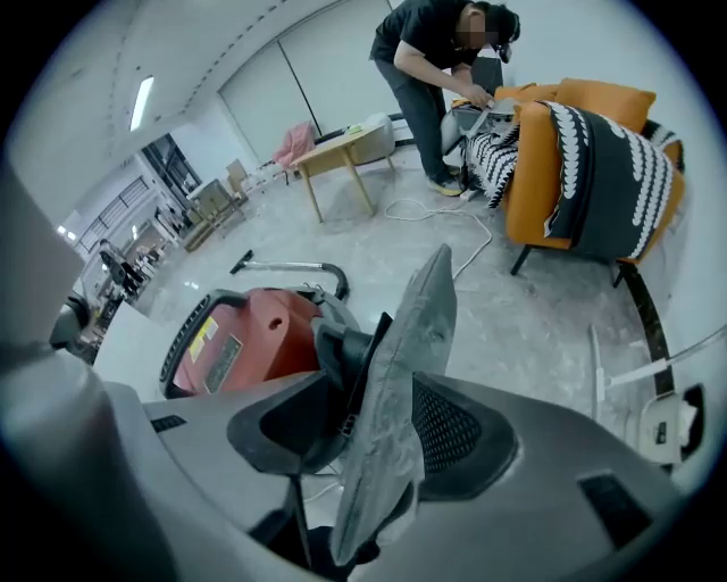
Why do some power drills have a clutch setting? The clutch limits the torque so screws aren't overdriven or stripped.
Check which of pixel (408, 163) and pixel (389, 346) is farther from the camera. Between pixel (408, 163) and pixel (389, 346), the greater distance from the camera belongs to pixel (408, 163).
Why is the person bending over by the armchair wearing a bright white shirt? The shirt that person is wearing is actually dark, not white.
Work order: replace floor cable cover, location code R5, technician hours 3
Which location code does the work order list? R5
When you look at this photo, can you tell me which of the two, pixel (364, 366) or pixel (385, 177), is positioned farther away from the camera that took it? Of pixel (364, 366) and pixel (385, 177), the one farther from the camera is pixel (385, 177).
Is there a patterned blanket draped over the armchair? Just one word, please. Yes
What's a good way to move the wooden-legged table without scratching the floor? Lift it rather than drag it.
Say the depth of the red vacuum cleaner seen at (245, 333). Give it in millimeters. Along the camera's viewing axis, the red vacuum cleaner seen at (245, 333) is 144 mm out.
